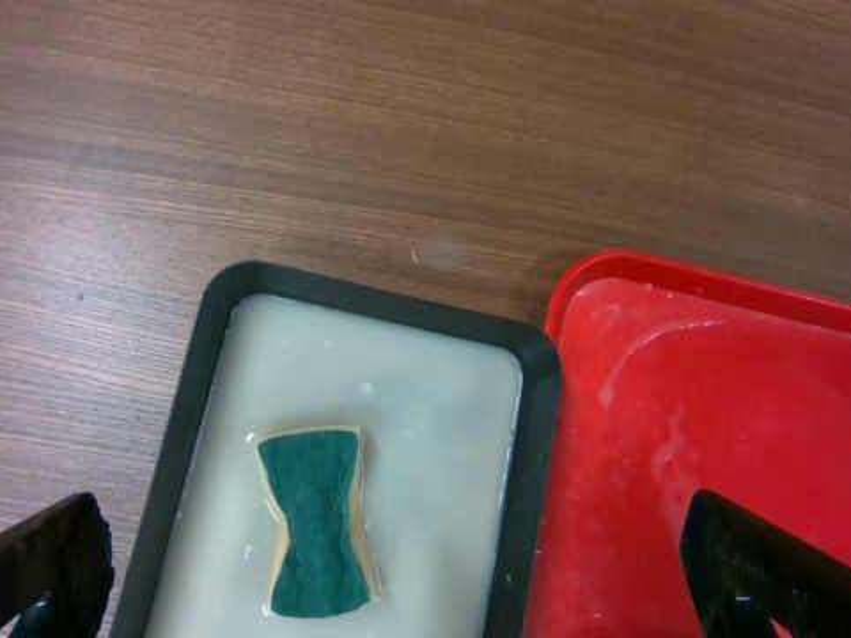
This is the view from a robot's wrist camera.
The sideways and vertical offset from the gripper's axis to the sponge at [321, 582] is 3.5 centimetres left and 16.3 centimetres down.
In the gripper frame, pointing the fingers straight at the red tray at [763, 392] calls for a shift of 22.4 centimetres right and 12.1 centimetres down.
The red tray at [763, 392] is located 33.9 centimetres from the end effector's fingertips.
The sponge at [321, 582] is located 20.7 centimetres from the end effector's fingertips.
